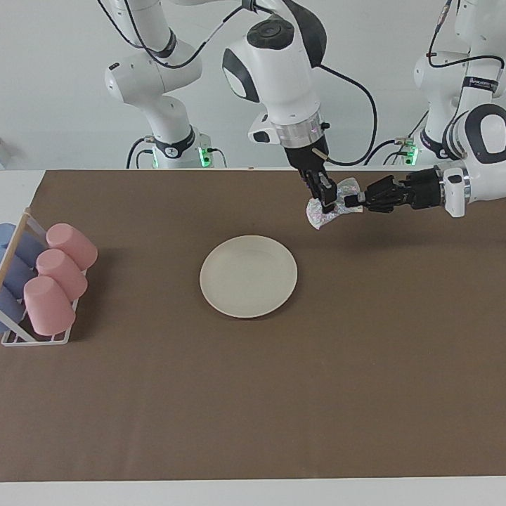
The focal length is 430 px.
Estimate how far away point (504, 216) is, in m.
1.157
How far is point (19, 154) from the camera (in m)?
1.935
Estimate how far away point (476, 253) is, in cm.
108.2
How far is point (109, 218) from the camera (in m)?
1.134
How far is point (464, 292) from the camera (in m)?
1.016
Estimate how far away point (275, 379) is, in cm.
89.0
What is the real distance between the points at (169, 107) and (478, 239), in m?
0.905
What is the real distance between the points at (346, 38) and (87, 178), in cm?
101.9
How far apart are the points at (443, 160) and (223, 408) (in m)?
0.962
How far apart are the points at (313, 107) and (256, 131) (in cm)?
11.2
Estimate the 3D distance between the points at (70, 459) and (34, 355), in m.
0.241
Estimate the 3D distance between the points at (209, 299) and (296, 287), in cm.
20.1
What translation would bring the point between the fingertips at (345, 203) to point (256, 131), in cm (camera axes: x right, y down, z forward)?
-15.9, -10.8, -12.0
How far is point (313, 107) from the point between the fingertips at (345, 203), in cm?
22.7
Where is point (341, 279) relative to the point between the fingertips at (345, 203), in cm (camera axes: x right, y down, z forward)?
0.6, 16.1, 19.2
